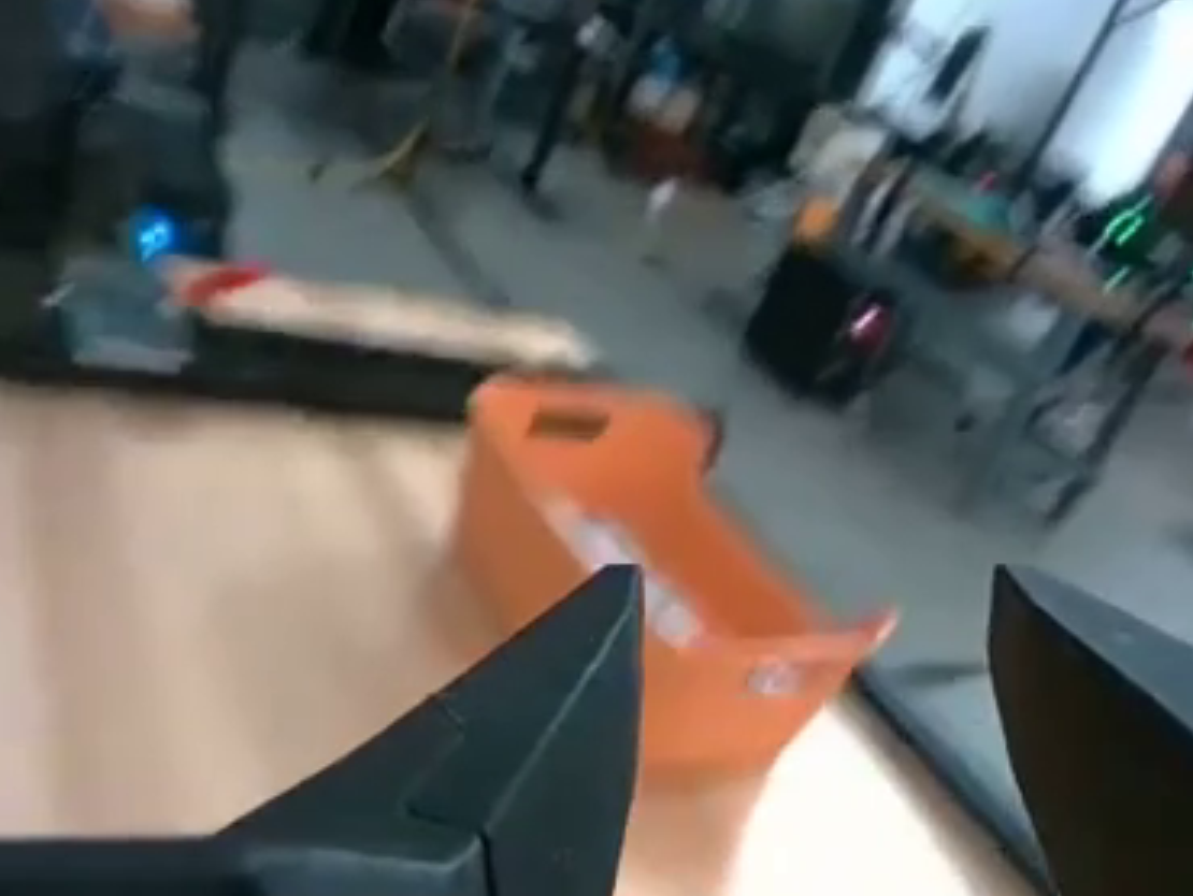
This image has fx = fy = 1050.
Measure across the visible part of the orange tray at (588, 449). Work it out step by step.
Real span ≈ 21.5 cm
Opposite edges: (474, 395), (806, 719)
Span in the image = sqrt((806 - 474)^2 + (719 - 395)^2) = 464 px
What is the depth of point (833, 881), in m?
0.418
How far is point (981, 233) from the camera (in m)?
3.409
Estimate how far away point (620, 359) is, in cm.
342.0
